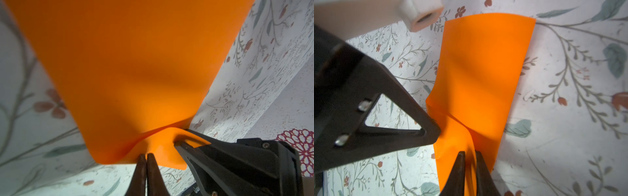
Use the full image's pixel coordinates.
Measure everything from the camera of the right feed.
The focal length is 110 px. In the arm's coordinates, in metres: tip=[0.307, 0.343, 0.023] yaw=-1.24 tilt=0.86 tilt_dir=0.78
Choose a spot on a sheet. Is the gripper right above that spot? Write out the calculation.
Sheet: at (483, 67)
Going straight down, the gripper lands at: (470, 157)
Gap right in the image ~ 0.017 m
Gap up in the image ~ 0.078 m
Image right, in the arm's axes = (cos(yaw), sin(yaw)) = (cos(-1.24), sin(-1.24)) = (0.325, -0.946)
Image up, in the arm's axes = (-sin(yaw), cos(yaw)) = (0.946, 0.325)
Move = gap right * image right + gap up * image up = 0.017 * (0.325, -0.946) + 0.078 * (0.946, 0.325) = (0.079, 0.009) m
Goal = tip + move = (0.307, 0.343) + (0.079, 0.009) = (0.386, 0.352) m
Distance to move = sqrt(0.079**2 + 0.009**2) = 0.080 m
Lined up (within 0.02 m)? 0.080 >= 0.02, so no
